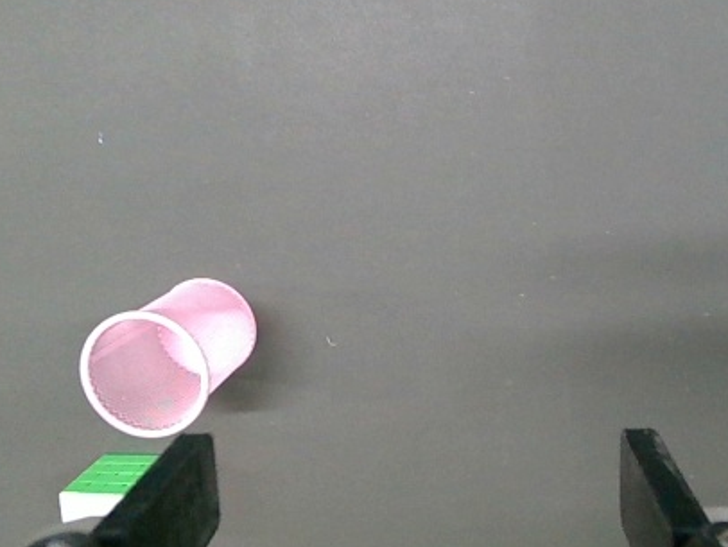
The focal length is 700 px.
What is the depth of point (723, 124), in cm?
49.7
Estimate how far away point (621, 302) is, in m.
0.53
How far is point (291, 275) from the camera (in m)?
0.55
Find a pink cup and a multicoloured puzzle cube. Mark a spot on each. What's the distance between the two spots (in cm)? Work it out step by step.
Pink cup: at (155, 363), depth ≈ 52.4 cm
Multicoloured puzzle cube: at (103, 485), depth ≈ 54.5 cm
Difference in the image plane ≈ 11.3 cm
Depth difference = 54.5 - 52.4 = 2.1 cm
Total distance = √(difference in the image plane² + depth difference²) = √(11.3² + 2.1²) = 11.5 cm
